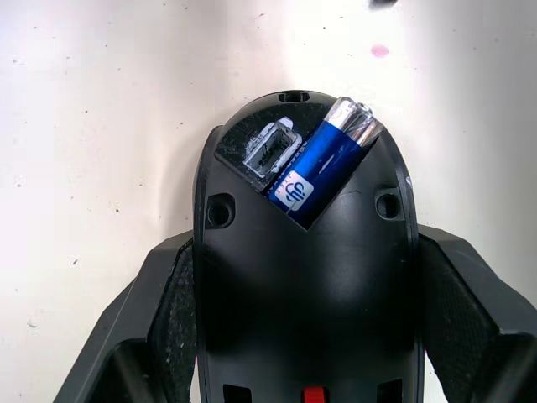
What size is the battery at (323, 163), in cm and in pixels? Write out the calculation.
Physical size ≈ 3.3 cm
Opposite edges: (286, 213), (367, 107)
Size in pixels = √((367 − 286)² + (213 − 107)²) = 133 px
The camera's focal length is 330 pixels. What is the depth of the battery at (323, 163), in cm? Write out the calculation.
Depth = focal length × physical size / size in pixels = 330 × 3.3 / 133 = 8.2 cm
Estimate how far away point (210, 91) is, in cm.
11.2
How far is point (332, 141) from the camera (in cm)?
7.9
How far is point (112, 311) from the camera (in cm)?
6.3
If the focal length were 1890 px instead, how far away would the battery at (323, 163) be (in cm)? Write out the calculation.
Depth = focal length × physical size / size in pixels = 1890 × 3.3 / 133 = 46.9 cm
